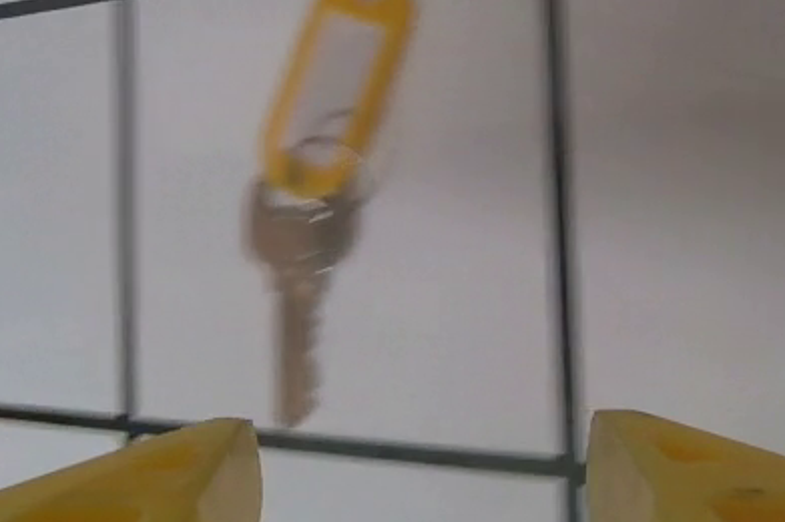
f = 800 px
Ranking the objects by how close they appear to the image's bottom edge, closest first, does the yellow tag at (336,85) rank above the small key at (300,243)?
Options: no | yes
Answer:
no
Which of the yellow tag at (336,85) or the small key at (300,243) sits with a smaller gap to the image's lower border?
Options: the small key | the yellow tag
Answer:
the small key
